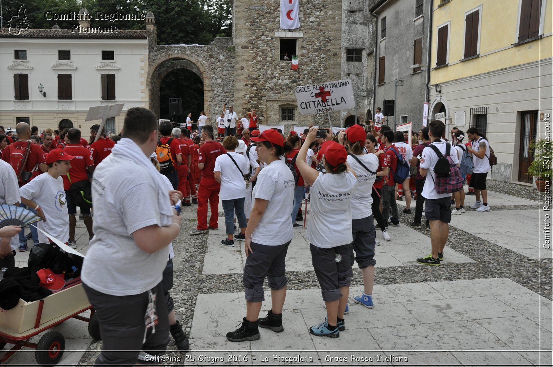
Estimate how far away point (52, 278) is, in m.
3.396
